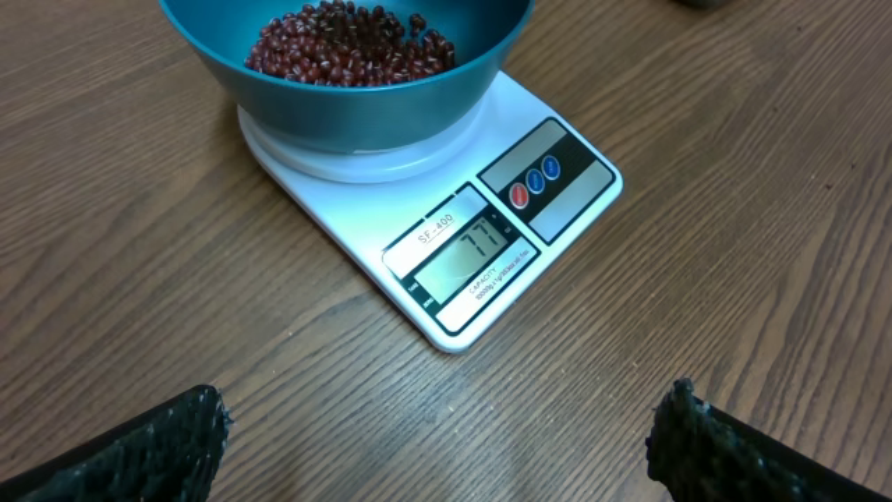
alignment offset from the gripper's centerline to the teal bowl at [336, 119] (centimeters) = left by 4.4, up by 4.0
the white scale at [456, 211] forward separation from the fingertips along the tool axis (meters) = 0.155
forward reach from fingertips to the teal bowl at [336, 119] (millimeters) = 117
